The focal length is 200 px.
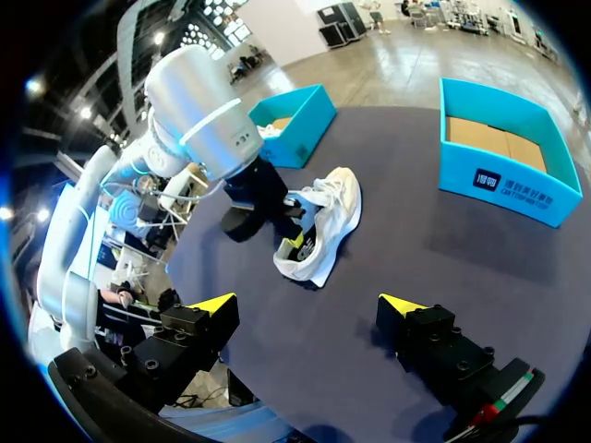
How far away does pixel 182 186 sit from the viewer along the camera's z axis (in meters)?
1.600

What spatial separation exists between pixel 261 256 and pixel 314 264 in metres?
0.217

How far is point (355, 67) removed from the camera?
99.21 inches

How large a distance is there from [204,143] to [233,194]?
9.6 cm

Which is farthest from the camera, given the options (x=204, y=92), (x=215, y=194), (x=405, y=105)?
(x=405, y=105)

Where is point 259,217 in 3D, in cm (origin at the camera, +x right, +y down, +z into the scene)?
(-7.0, -1.3, 26.7)

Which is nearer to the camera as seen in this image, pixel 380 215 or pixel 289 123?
pixel 380 215

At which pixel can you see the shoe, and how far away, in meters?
(337, 208), 0.390 meters

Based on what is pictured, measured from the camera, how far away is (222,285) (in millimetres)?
553

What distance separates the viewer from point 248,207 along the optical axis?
26.3 centimetres

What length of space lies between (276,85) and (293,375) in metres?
4.900

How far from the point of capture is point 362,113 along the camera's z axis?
0.590m

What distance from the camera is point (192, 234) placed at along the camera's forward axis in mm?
787

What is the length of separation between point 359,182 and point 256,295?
399 millimetres

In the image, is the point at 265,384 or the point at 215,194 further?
the point at 215,194

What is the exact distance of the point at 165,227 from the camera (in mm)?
2645

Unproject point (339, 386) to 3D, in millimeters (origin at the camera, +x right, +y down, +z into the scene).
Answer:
(61, 317, 287)

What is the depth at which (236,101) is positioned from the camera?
0.197m
